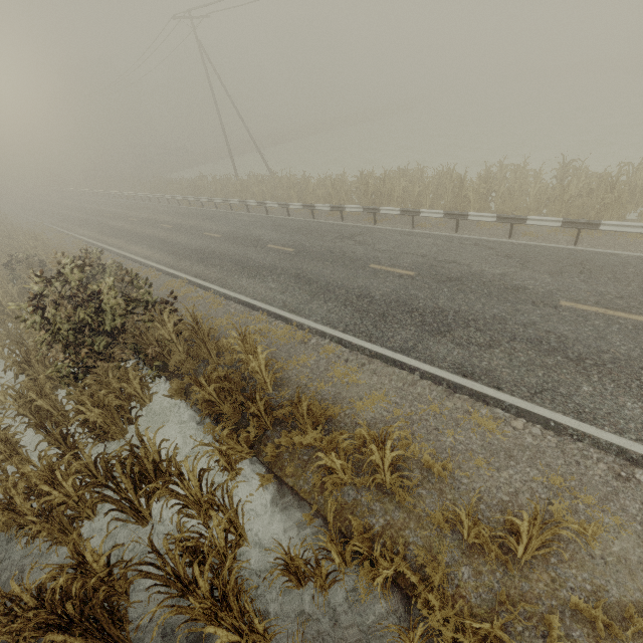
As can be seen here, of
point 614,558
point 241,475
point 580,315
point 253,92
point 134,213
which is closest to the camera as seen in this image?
point 614,558

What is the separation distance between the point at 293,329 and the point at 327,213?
1096 cm

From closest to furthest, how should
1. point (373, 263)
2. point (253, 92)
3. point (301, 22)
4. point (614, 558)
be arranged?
point (614, 558), point (373, 263), point (301, 22), point (253, 92)

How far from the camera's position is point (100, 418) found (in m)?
7.31

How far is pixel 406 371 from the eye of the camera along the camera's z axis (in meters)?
7.66

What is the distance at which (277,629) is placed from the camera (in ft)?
13.9

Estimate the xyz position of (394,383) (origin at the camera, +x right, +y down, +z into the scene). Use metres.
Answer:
(1.70, 1.44, 7.49)

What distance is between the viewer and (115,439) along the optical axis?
7.92 meters

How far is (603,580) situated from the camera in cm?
419

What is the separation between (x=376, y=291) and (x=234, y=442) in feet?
20.5

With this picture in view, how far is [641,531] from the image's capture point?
4512 mm

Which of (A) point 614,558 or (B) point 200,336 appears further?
(B) point 200,336

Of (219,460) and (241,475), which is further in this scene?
(241,475)

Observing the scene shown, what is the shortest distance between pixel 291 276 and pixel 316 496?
324 inches

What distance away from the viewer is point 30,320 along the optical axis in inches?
298

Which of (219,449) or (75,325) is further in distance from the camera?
(75,325)

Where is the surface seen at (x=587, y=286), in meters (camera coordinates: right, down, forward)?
(7.10, -0.93, 8.59)

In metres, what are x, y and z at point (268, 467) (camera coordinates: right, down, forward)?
(-1.08, 2.99, 6.58)

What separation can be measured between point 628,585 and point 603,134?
31.9 metres

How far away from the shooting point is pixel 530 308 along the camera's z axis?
8.28 m

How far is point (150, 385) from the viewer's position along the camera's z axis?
965 cm
